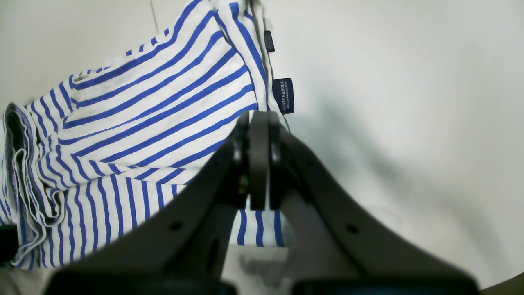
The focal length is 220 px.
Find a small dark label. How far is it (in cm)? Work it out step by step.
Position in the image: (283, 84)
Edges: (281, 79), (285, 114)
Size in the image = √((285 - 281)² + (114 - 79)²) = 35 px
True size ≈ 3.2 cm
Distance from the camera = focal length · true size / size in the image = 220 · 3.2 / 35 = 20.1 cm
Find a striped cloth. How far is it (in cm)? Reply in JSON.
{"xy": [111, 141], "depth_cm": 24.6}
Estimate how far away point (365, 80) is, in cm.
18.7
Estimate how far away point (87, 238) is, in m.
0.253
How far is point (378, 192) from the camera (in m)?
0.184
